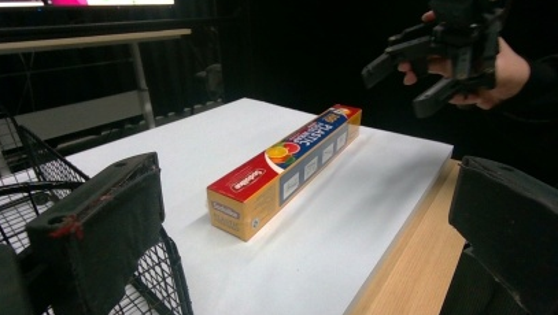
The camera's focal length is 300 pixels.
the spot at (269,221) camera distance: 340 mm
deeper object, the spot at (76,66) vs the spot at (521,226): the spot at (76,66)
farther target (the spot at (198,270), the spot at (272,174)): the spot at (272,174)
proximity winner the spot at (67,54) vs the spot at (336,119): the spot at (336,119)
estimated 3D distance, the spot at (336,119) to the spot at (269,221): 219 mm
